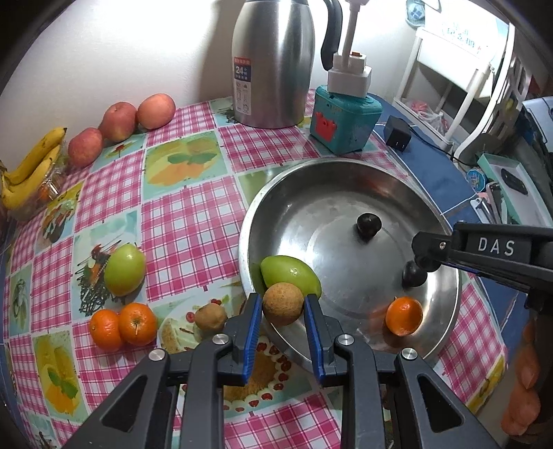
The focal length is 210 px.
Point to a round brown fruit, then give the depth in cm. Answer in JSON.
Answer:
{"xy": [283, 303], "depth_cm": 12.2}

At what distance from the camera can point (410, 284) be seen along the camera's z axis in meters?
0.186

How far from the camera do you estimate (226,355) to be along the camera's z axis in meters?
0.071

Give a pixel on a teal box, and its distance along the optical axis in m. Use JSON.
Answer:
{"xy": [345, 117], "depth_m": 0.224}

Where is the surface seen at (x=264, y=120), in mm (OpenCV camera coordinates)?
(-25, -193, 292)

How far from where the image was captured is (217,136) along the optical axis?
0.285m

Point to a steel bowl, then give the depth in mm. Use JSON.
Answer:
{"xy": [345, 179], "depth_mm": 239}

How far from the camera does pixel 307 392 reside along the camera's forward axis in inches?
5.76

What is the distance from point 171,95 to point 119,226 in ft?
0.974

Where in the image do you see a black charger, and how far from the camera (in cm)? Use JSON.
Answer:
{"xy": [397, 131], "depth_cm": 28.7}

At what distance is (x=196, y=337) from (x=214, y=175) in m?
0.185

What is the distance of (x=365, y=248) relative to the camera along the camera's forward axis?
215 millimetres

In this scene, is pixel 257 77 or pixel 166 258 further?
pixel 257 77

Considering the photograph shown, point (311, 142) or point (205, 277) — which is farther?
point (311, 142)

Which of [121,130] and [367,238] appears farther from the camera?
[121,130]

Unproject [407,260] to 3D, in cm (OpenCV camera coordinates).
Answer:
(14.5, 2.0, 21.1)

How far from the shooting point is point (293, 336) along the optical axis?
5.94 inches

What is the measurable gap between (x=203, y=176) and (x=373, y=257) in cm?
22.2

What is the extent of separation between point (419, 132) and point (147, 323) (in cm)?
59.4

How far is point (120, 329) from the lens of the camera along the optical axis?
13.1 centimetres

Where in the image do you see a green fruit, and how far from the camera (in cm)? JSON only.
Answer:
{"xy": [288, 273], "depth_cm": 16.0}

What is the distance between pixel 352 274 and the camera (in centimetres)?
20.0

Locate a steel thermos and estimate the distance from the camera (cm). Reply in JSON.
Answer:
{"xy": [273, 62], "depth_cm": 20.9}
